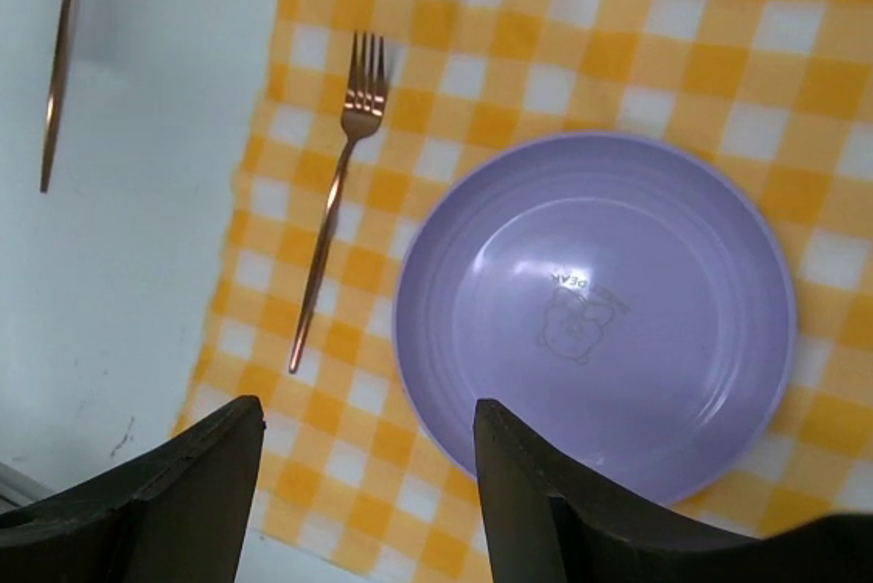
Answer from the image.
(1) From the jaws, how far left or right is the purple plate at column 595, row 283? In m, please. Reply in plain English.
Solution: The lateral shift required before the jaws line up with the purple plate at column 595, row 283 is 0.116 m right.
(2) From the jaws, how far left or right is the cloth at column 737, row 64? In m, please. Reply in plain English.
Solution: The lateral shift required before the jaws line up with the cloth at column 737, row 64 is 0.177 m right.
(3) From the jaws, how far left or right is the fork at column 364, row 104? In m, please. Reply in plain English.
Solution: The lateral shift required before the jaws line up with the fork at column 364, row 104 is 0.012 m left.
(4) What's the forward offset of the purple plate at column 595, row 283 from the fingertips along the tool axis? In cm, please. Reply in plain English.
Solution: The approach-axis offset between the TCP and the purple plate at column 595, row 283 is 15.1 cm.
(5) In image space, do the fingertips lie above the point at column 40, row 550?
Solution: Yes.
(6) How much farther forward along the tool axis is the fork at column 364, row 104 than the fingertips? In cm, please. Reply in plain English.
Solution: For the fingertips to be even with the fork at column 364, row 104, the arm must advance 26.9 cm.
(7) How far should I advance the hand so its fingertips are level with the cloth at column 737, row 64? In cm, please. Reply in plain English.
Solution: Counting only the direction the gripper points, the cloth at column 737, row 64 is ahead of the jaw tips by 21.5 cm.
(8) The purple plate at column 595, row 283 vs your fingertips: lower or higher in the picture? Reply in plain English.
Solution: The purple plate at column 595, row 283 is higher in the picture.
